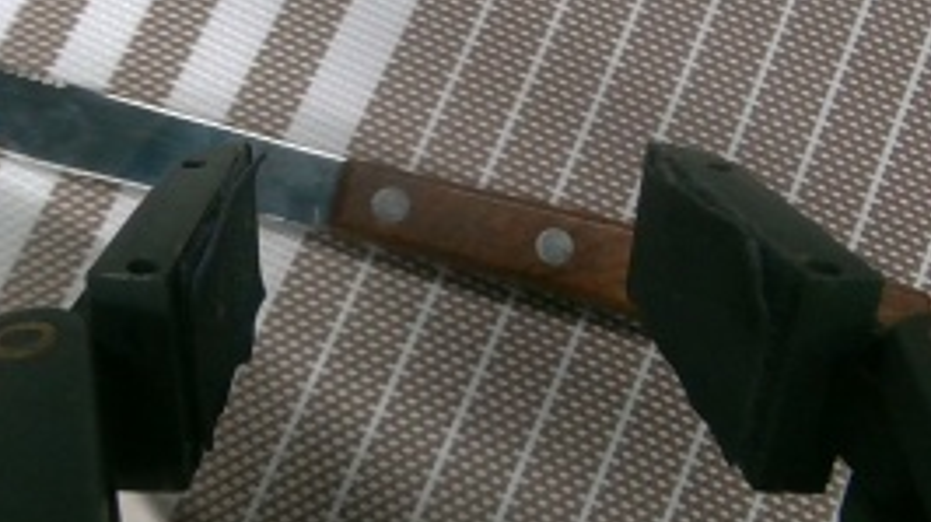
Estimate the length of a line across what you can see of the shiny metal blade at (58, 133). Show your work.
True span ≈ 1.3 cm
Opposite edges: (51, 162), (69, 90)
Apparent span = √((69 − 51)² + (162 − 90)²) = 74 px
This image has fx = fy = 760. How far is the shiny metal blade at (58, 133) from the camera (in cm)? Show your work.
Depth = focal length × true span ÷ apparent span = 760 × 1.3 ÷ 74 = 13.4 cm
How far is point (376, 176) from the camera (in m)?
0.129
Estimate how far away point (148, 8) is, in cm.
14.1
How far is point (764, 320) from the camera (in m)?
0.074
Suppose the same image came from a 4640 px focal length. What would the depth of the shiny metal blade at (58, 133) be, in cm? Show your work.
Depth = focal length × true span ÷ apparent span = 4640 × 1.3 ÷ 74 = 81.5 cm
